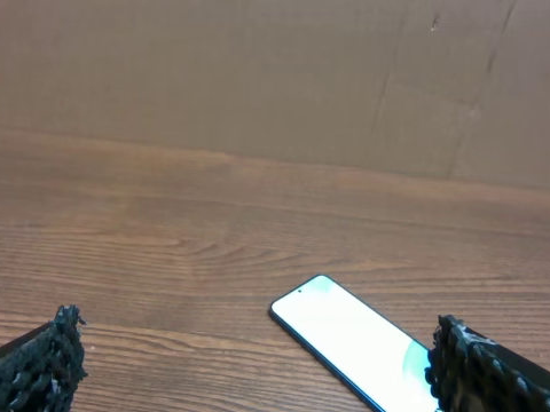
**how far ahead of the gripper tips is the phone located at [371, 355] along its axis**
13.8 centimetres

